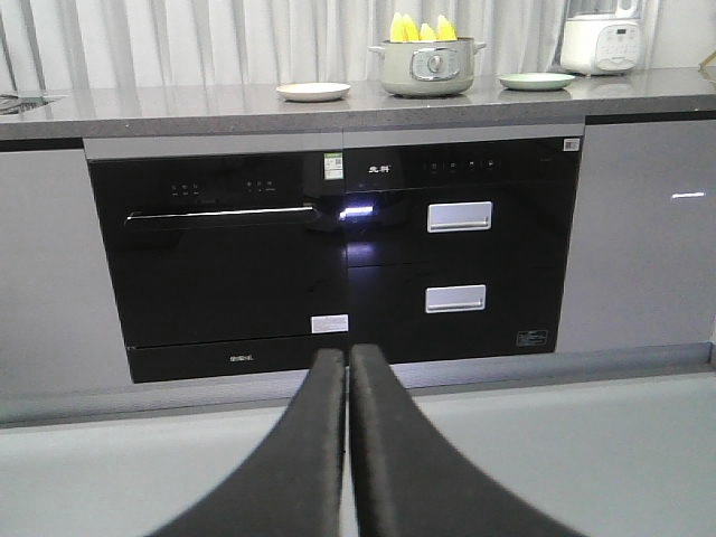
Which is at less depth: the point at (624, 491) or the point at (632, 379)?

the point at (624, 491)

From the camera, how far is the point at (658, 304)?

1.63 m, roughly.

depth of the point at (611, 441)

1.47 m or so.

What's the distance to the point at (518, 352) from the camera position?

That's 1.63 m.

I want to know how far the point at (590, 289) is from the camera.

Its depth is about 1.58 m.

